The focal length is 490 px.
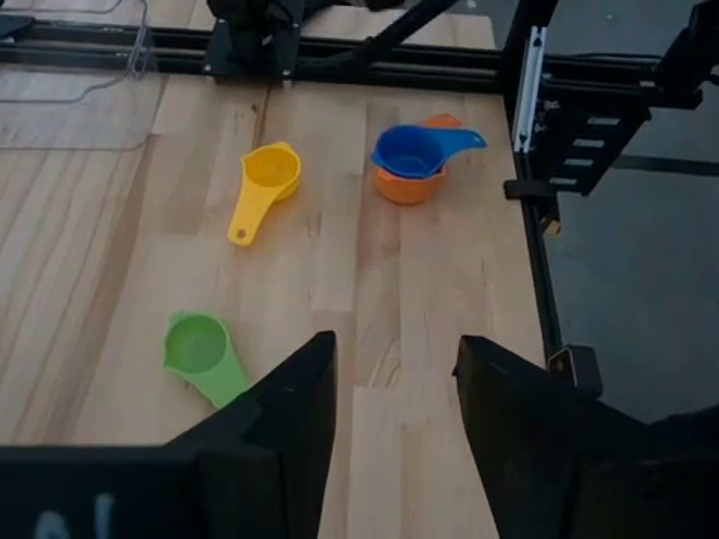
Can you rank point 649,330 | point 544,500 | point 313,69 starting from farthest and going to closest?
point 649,330 > point 313,69 > point 544,500

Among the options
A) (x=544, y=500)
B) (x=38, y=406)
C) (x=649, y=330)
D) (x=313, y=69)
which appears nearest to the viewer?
(x=544, y=500)

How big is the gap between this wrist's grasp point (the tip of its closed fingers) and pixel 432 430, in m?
0.378

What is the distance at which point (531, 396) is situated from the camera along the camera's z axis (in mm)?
74

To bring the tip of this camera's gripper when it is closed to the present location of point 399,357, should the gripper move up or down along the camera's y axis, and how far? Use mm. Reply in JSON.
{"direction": "down", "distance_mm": 69}

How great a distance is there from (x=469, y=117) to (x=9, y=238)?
0.591m

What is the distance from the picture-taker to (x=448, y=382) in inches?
19.02

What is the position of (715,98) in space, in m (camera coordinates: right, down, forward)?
(1.579, -0.761, 2.140)

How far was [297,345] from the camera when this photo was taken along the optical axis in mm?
493

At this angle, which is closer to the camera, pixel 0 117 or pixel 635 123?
pixel 0 117

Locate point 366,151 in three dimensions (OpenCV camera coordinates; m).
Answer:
(0.009, -0.153, 0.635)

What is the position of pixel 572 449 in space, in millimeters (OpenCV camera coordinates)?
(27, 23, 60)

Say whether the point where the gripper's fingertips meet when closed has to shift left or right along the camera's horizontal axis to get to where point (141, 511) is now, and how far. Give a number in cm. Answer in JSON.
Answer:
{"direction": "left", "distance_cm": 2.6}

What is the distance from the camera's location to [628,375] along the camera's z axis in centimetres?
144.4

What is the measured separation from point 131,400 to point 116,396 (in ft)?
0.051

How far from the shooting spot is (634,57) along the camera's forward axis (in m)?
0.749

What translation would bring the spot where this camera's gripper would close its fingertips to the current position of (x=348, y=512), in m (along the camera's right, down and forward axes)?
(-0.020, 0.192, 0.309)

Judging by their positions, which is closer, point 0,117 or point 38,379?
point 38,379

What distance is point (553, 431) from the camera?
2.57 inches

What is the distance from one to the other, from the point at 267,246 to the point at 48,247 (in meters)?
0.240

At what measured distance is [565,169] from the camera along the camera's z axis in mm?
815

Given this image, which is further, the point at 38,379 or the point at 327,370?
the point at 38,379

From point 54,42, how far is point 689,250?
1.909m

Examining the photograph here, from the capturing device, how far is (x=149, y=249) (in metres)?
0.540

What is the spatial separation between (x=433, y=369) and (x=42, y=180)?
20.08 inches

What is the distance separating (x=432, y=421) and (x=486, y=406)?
39.4cm

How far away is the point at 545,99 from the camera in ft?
2.320
